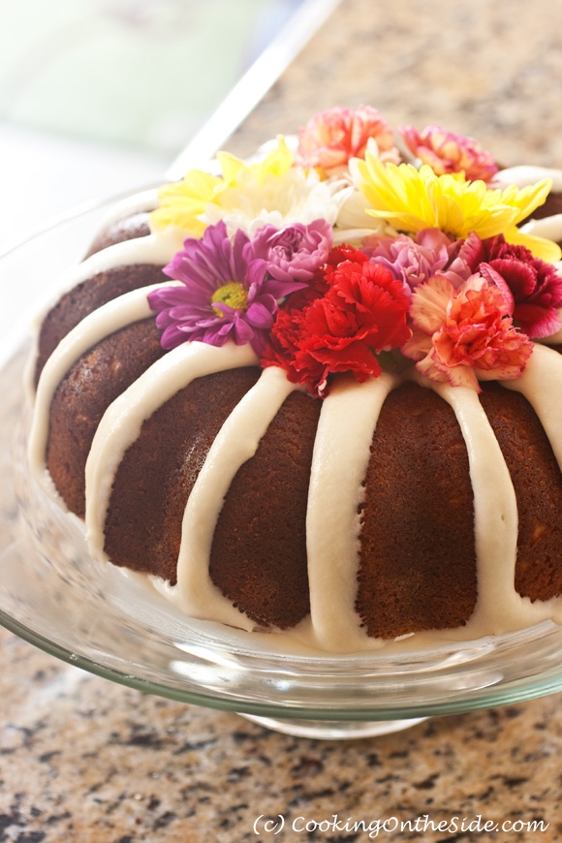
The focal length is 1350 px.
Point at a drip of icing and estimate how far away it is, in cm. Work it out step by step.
Location: (339, 507)
Opposite edges: (327, 648), (351, 377)
Span in pixels = √((351 - 327)² + (648 - 377)²) = 272 px
Physical span ≈ 9.9 cm
Distance from the camera = focal length · physical span / span in pixels = 1350 · 9.9 / 272 = 49.1 cm
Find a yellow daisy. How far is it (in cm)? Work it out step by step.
Location: (211, 188)
Opposite edges: (150, 221), (289, 149)
Span in pixels = √((289 - 150)² + (221 - 149)²) = 157 px
Physical span ≈ 6.3 cm
Distance from the camera = focal length · physical span / span in pixels = 1350 · 6.3 / 157 = 54.2 cm
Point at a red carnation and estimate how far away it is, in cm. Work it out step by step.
Location: (341, 323)
Opposite edges: (287, 369), (393, 278)
Span in pixels = √((393 - 287)² + (369 - 278)²) = 140 px
Physical span ≈ 5.1 cm
Distance from the camera = focal length · physical span / span in pixels = 1350 · 5.1 / 140 = 49.2 cm
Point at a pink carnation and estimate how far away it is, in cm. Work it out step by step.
Location: (465, 333)
Opposite edges: (411, 305), (525, 364)
Span in pixels = √((525 - 411)² + (364 - 305)²) = 128 px
Physical span ≈ 4.7 cm
Distance from the camera = focal length · physical span / span in pixels = 1350 · 4.7 / 128 = 49.6 cm
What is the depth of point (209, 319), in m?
0.52
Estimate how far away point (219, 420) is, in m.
0.51
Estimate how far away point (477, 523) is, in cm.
49.0
